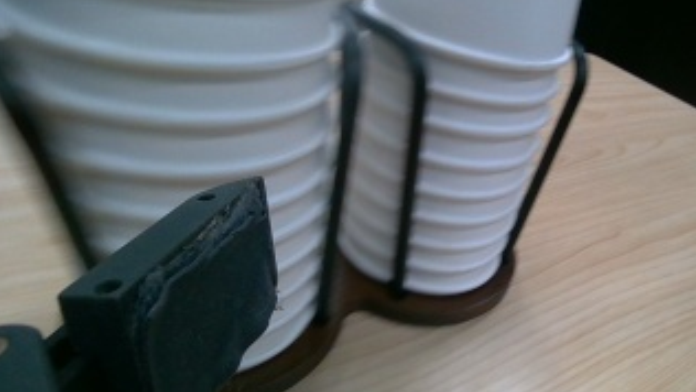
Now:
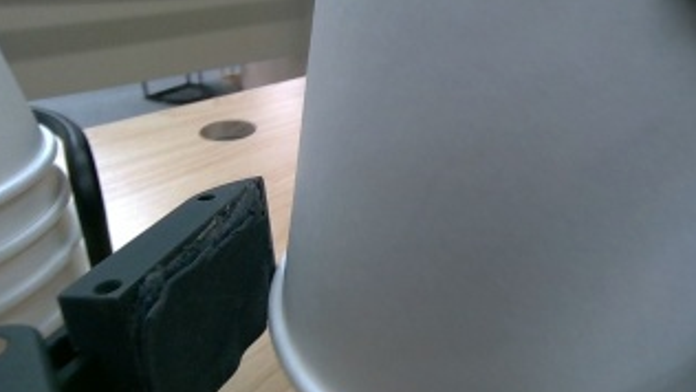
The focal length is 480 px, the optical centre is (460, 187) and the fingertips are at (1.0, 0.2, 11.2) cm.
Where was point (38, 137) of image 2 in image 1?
[566, 46]
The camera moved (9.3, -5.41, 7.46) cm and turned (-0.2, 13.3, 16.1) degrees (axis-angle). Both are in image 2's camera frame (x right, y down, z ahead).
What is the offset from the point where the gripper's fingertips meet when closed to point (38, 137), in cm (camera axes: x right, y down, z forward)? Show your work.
Match in image 1: (566, 46)
Lens distortion: small
Corrected for the turn = (566, 46) rotated by (0.2, -13.3, -16.1) degrees = (412, 38)
Parallax in x = 412 − 38 = 374 px
Pixels from centre = 412 − 460 = -48 px
Depth = (focal length × move right − pixels from centre × move ahead) ÷ parallax = (480 × 9.3 − (-48) × 7.46) ÷ 374 = (4464 − (-358.08)) ÷ 374 = 4822.08 ÷ 374 = 12.9 cm
Right of the camera ≈ -11.5 cm
Down from the camera ≈ -1.4 cm
Offset = (right, down, depth) − fingertips = (-11.5, -1.4, 12.9) − (1.0, 0.2, 11.2) = (-12.5, -1.6, 1.7) cm
Between the fingers? no
